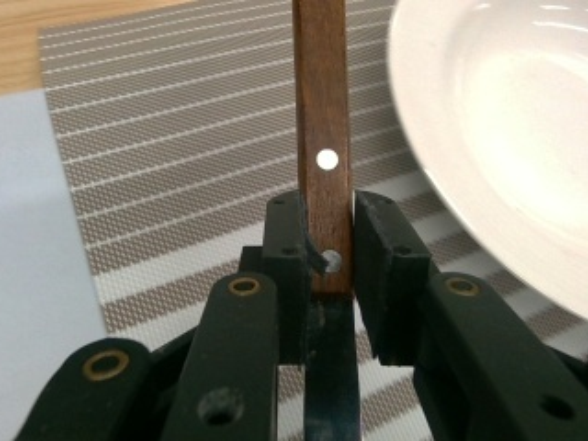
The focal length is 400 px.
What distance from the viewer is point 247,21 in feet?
0.69

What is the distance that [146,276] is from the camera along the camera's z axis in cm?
15.5

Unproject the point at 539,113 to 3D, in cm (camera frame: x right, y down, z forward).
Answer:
(12.9, -5.7, 21.1)

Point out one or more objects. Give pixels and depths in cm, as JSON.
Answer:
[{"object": "striped placemat", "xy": [175, 166], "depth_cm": 17.4}, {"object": "wooden handle", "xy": [322, 138], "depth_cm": 10.0}]

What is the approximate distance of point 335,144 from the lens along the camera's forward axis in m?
0.10

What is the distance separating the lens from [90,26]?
19.5cm

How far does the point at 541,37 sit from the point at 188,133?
19.7 cm

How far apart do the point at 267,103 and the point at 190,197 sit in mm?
61

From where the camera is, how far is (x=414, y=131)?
0.519ft

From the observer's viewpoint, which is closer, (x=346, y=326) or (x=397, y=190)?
(x=346, y=326)

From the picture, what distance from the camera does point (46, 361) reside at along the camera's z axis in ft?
0.46

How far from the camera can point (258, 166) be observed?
0.18 meters

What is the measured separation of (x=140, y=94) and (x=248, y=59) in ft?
0.18

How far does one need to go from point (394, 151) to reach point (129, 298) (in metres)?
0.14

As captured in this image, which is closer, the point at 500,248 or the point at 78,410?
the point at 78,410

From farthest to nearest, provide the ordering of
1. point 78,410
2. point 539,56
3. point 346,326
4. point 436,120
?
point 539,56 > point 436,120 > point 346,326 > point 78,410

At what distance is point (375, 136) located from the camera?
19.7cm

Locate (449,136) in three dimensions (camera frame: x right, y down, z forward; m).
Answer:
(0.066, -0.035, 0.169)
